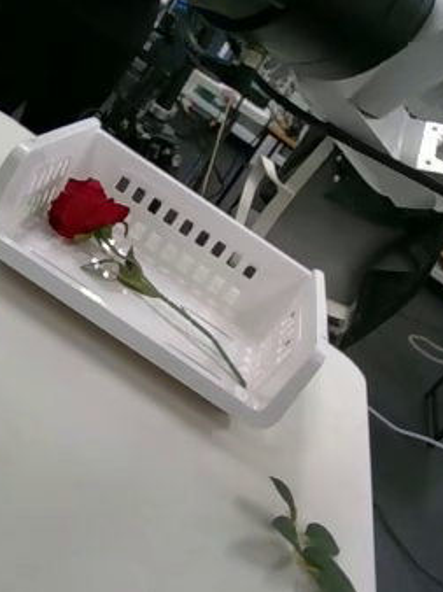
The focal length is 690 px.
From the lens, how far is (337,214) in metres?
2.113

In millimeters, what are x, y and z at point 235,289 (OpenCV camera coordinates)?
(17, -9, 910)

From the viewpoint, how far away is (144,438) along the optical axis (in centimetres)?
61.2

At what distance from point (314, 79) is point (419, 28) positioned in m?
0.053

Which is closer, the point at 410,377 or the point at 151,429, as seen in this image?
the point at 151,429

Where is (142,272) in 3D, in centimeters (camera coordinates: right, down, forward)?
(-9.9, -3.0, 85.6)

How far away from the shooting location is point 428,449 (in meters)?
3.072

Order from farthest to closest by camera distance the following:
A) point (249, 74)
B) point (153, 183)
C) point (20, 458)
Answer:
point (153, 183)
point (20, 458)
point (249, 74)

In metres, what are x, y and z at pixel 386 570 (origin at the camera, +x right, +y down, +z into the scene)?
(0.489, 0.822, 2.150)

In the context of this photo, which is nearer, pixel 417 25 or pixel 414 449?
pixel 417 25

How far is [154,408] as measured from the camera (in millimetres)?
657

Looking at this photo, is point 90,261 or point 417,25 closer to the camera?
point 417,25

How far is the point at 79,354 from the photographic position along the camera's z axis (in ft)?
2.145

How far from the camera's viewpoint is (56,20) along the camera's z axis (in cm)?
158.6

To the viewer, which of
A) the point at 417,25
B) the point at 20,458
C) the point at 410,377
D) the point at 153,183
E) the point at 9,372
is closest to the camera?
the point at 417,25

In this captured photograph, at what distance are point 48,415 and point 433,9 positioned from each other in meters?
0.410

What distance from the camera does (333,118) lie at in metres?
0.379

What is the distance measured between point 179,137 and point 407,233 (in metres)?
0.979

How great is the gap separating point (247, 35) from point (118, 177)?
62.3 centimetres

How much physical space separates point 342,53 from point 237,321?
24.48 inches

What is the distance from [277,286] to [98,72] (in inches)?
41.58

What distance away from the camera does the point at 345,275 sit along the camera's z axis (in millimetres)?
2244

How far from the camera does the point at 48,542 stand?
0.456 meters
